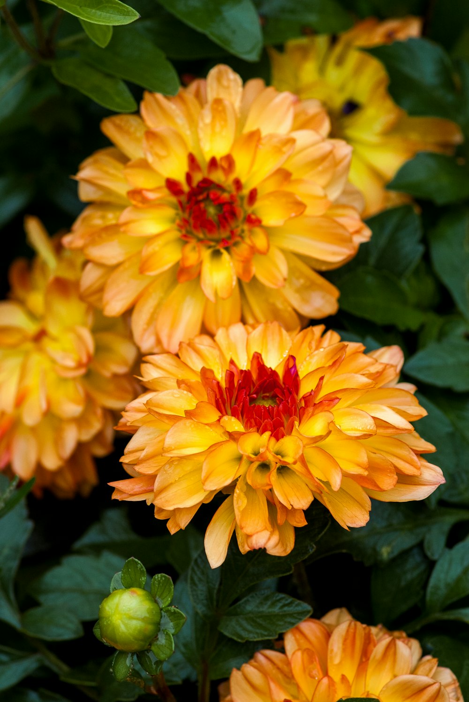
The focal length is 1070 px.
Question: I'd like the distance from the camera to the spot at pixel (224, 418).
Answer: From the lens, the spot at pixel (224, 418) is about 34.4 cm away.

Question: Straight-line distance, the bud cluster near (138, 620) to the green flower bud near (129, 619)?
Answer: A string stretched from the bud cluster near (138, 620) to the green flower bud near (129, 619) would measure 0.3 cm.

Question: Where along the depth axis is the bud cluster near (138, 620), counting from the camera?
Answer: The bud cluster near (138, 620) lies at roughly 31.7 cm from the camera.

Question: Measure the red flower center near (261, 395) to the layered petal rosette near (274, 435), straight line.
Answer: Taking depth into account, the red flower center near (261, 395) and the layered petal rosette near (274, 435) are 2.8 cm apart.

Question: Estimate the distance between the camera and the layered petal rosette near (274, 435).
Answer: The layered petal rosette near (274, 435) has a depth from the camera of 34.4 cm.

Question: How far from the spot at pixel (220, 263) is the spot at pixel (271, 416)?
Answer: The estimated distance from the spot at pixel (220, 263) to the spot at pixel (271, 416) is 8.9 cm.

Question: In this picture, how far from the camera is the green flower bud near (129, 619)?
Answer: The z-distance from the camera to the green flower bud near (129, 619) is 31.6 cm.

